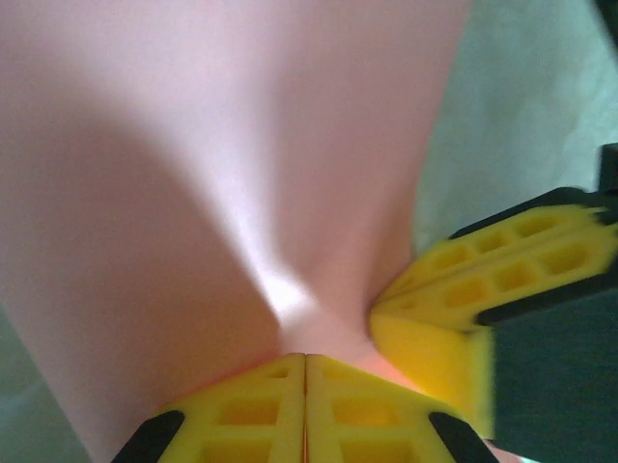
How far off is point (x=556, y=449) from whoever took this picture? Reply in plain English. The distance from the camera to point (x=556, y=449) is 8.7 cm.
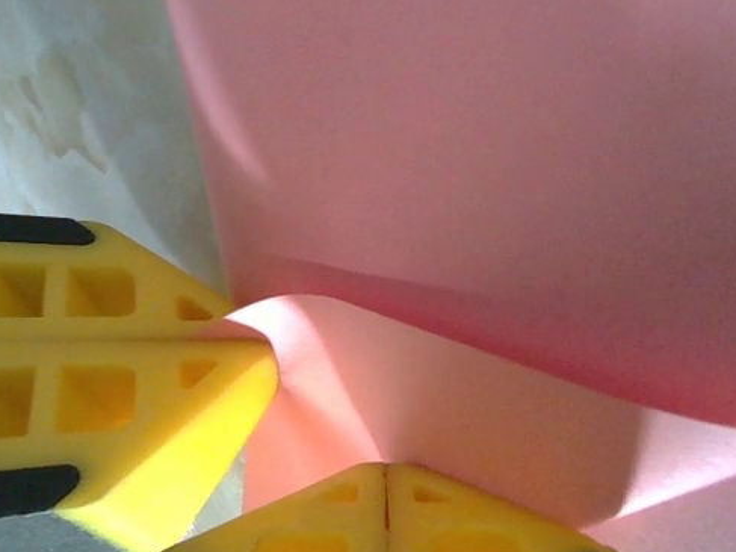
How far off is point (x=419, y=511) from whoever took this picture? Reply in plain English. The distance from the camera to point (x=419, y=511) is 7.4 cm.
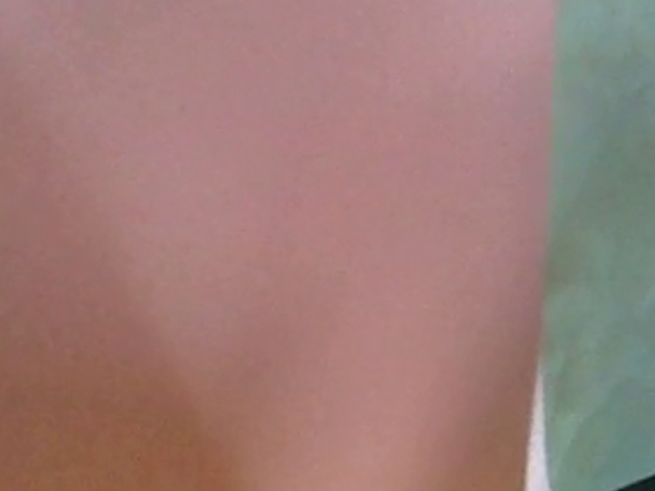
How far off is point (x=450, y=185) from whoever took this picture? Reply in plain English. The distance from the camera to point (x=450, y=185) is 11.8 cm.
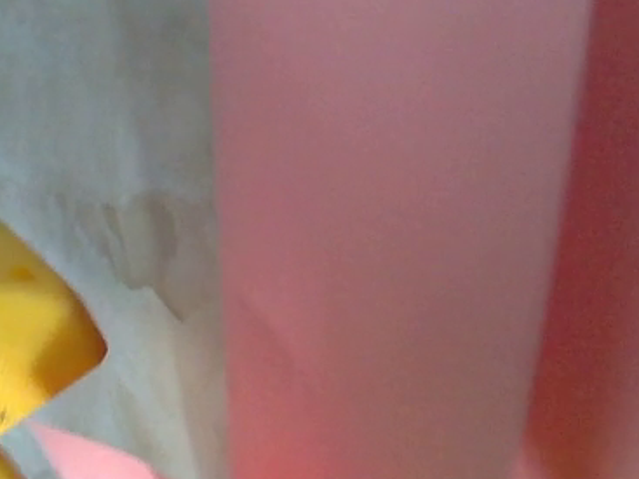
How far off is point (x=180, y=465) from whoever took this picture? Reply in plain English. The distance from the camera to point (x=180, y=465) is 16.4 cm.
